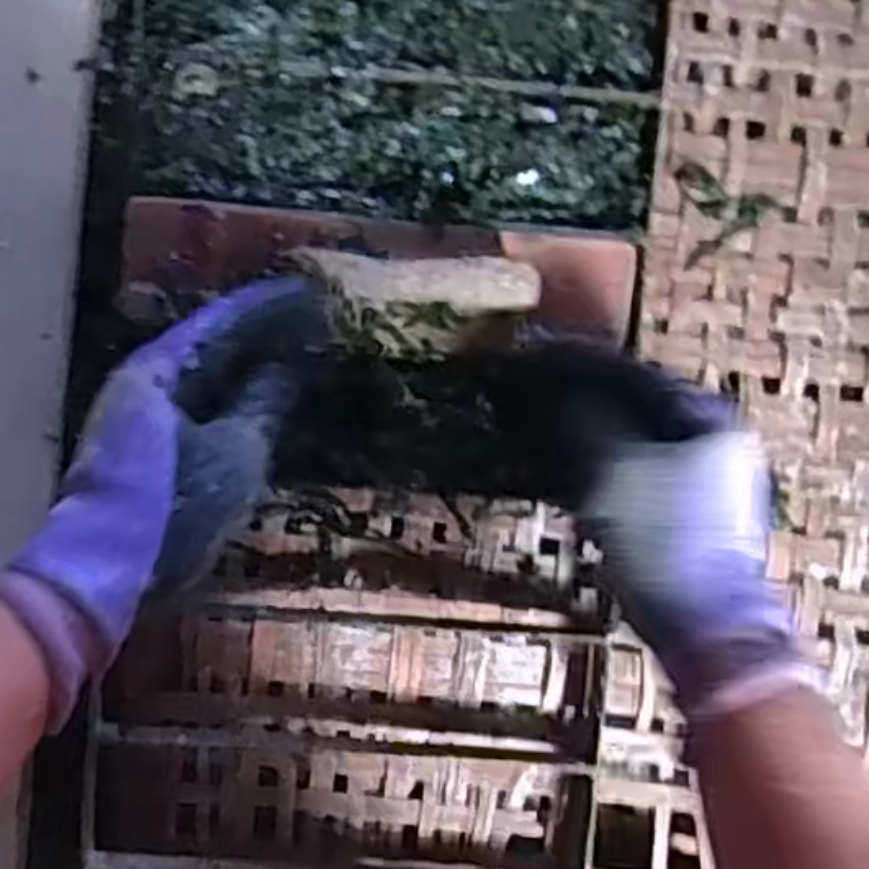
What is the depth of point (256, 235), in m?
0.432
